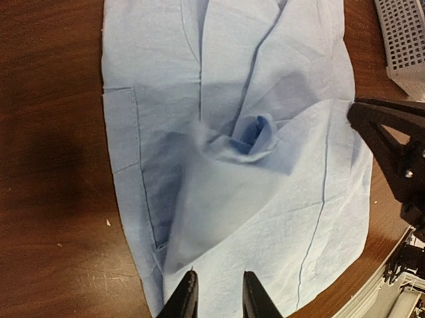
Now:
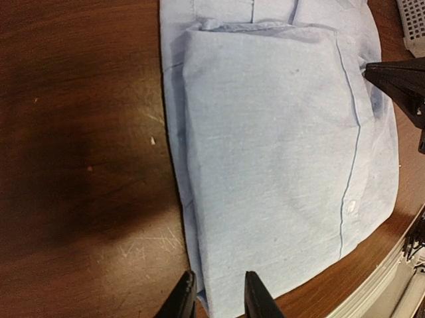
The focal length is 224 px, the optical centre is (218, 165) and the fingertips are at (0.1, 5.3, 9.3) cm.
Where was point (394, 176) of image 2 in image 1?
[362, 222]
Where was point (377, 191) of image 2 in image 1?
[341, 241]
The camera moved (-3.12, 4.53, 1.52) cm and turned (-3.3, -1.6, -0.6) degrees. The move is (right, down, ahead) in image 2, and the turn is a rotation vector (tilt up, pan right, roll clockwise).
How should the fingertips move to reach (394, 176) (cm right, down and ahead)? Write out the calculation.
Same point in image 1: (362, 222)
Lens distortion: too large to triangulate
Depth ~ 21.8 cm
Right of the camera ~ 21.8 cm
Down from the camera ~ 1.3 cm
Offset = (right, down, depth) - fingertips = (21.8, 1.3, 21.8) - (0.1, 5.3, 9.3) = (21.7, -4.0, 12.5) cm
Between the fingers? no
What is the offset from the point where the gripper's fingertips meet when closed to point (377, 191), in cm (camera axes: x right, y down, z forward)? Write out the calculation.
Same point in image 1: (341, 241)
Lens distortion: too large to triangulate
Depth ~ 20.5 cm
Right of the camera ~ 17.8 cm
Down from the camera ~ 2.8 cm
Offset = (right, down, depth) - fingertips = (17.8, 2.8, 20.5) - (0.1, 5.3, 9.3) = (17.7, -2.5, 11.2) cm
Between the fingers? no
